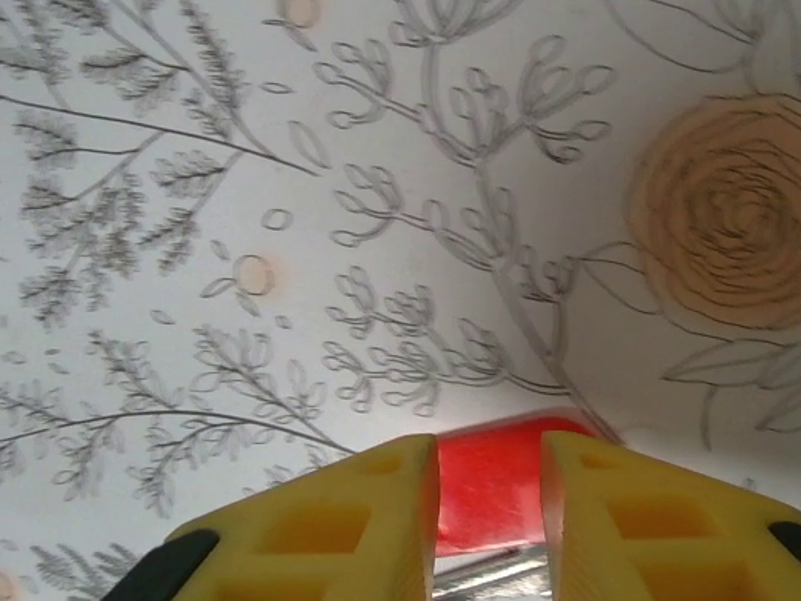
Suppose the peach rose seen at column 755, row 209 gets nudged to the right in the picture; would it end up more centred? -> No
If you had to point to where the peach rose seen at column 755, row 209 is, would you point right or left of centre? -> Right
